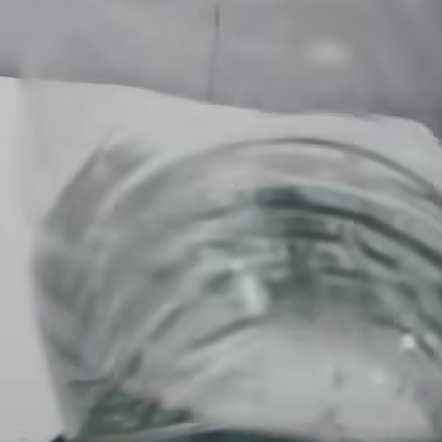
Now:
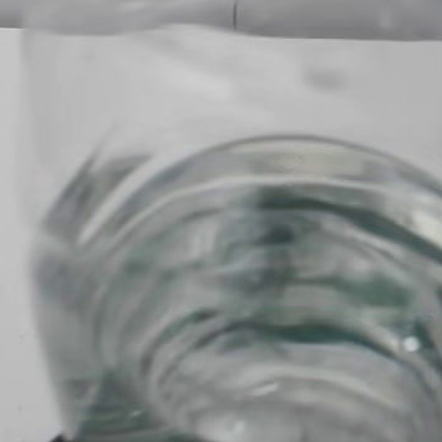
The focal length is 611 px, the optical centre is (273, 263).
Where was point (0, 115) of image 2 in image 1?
[15, 166]
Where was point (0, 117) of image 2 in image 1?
[16, 168]
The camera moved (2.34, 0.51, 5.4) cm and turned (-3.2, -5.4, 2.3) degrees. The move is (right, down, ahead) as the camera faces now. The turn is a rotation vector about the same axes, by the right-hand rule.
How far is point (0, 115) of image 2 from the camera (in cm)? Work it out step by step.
Same point in image 1: (15, 166)
Lens distortion: small
Corrected for the turn = (15, 166) rotated by (3.2, 5.4, -2.3) degrees = (74, 144)
Disparity in x = 74 - 0 = 74 px
Pixels from centre = 74 - 273 = -199 px
Depth = (focal length * move right - pixels from centre * move ahead) / disparity = (611 * 2.34 - (-199) * 5.4) / 74 = (1429.74 - (-1074.6)) / 74 = 2504.34 / 74 = 33.8 cm
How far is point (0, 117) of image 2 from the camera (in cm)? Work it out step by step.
Same point in image 1: (16, 168)
Lens distortion: small
Corrected for the turn = (16, 168) rotated by (3.2, 5.4, -2.3) degrees = (75, 146)
Disparity in x = 75 - 0 = 75 px
Pixels from centre = 75 - 273 = -198 px
Depth = (focal length * move right - pixels from centre * move ahead) / disparity = (611 * 2.34 - (-198) * 5.4) / 75 = (1429.74 - (-1069.2)) / 75 = 2498.94 / 75 = 33.3 cm
